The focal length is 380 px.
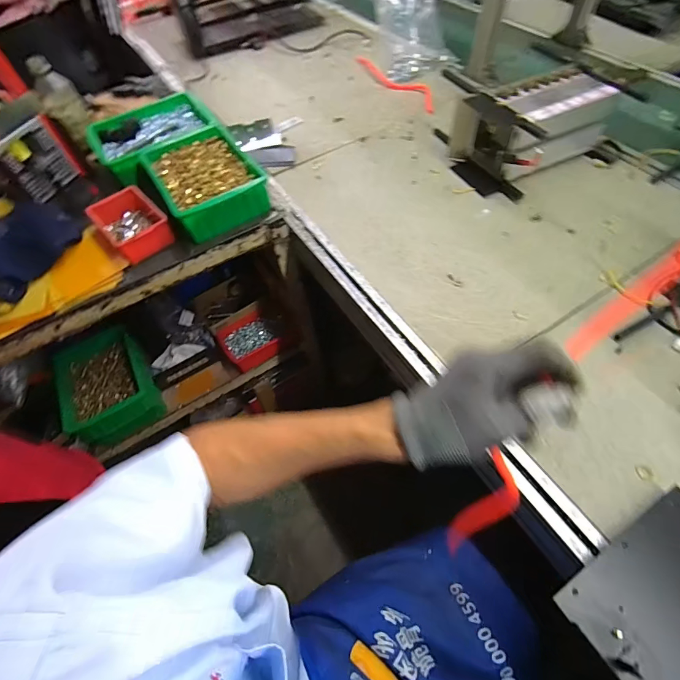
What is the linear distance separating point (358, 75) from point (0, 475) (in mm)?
1157

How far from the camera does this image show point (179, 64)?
1.178 meters

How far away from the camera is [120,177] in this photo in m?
0.775

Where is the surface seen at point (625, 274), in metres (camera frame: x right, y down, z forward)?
(0.462, -0.107, 0.615)

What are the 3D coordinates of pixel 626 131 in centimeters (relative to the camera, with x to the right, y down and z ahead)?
(66.0, -48.1, 87.7)

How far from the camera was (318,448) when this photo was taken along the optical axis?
1.058ft

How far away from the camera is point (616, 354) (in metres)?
0.535

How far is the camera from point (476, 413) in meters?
0.269

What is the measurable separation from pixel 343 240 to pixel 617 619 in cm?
62.0

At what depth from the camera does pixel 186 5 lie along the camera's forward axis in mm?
1118

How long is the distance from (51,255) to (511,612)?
907 millimetres

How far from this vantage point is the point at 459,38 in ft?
3.202

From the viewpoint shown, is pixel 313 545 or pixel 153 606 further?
pixel 313 545

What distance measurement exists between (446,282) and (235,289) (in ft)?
2.252

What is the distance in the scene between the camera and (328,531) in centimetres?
110.4

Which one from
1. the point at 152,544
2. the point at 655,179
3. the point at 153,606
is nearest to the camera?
the point at 153,606

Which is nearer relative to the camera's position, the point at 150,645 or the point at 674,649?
the point at 150,645

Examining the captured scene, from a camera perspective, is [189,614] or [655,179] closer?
[189,614]

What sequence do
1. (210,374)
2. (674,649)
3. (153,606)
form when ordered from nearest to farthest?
(153,606)
(674,649)
(210,374)

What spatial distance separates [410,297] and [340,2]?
138.3cm

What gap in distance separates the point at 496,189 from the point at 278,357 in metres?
0.650

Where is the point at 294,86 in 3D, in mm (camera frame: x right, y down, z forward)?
(-124, -685, 1027)

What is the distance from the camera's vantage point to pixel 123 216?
726 millimetres
